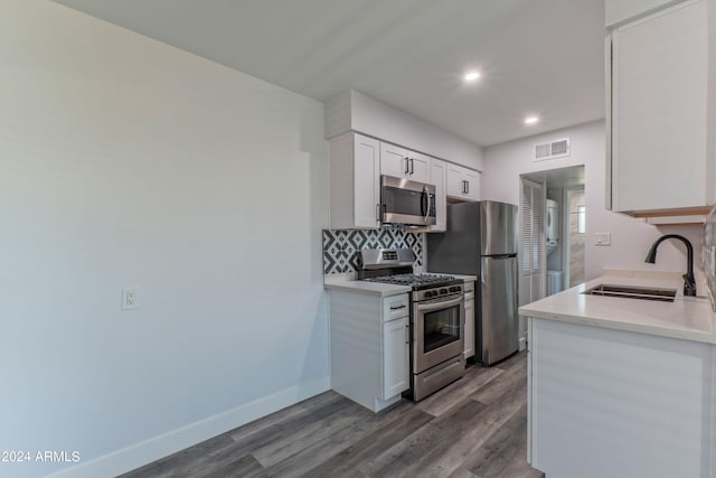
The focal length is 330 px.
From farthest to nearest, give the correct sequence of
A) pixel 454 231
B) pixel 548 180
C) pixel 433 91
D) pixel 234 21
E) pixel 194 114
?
pixel 548 180 → pixel 454 231 → pixel 433 91 → pixel 194 114 → pixel 234 21

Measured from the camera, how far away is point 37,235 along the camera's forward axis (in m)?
1.67

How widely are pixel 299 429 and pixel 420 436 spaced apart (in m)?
0.83

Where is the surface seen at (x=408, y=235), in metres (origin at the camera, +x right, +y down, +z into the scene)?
(0.58, -0.04, 3.79)

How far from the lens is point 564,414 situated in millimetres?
1530

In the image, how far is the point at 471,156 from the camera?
409 centimetres

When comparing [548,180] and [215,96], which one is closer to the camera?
[215,96]

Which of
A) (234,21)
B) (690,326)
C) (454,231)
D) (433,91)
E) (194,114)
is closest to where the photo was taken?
(690,326)

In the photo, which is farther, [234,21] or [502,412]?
[502,412]

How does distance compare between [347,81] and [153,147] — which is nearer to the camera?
[153,147]

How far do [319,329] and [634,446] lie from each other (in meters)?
2.12

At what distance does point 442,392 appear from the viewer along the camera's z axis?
287 centimetres

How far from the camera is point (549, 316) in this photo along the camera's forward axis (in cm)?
153

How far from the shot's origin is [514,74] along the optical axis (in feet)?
7.95

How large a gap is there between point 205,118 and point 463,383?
3.03 m

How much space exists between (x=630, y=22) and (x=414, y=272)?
2704mm

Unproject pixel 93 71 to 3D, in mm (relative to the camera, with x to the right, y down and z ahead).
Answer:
(-1465, -929, 1845)

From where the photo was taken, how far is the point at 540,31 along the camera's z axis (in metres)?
1.94

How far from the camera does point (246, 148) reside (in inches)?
97.0

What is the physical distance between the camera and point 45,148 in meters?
1.71

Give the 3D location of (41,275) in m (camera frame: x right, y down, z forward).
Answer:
(-1.60, 0.19, 1.69)

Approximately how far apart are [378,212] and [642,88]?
186 centimetres

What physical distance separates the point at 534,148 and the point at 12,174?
439cm
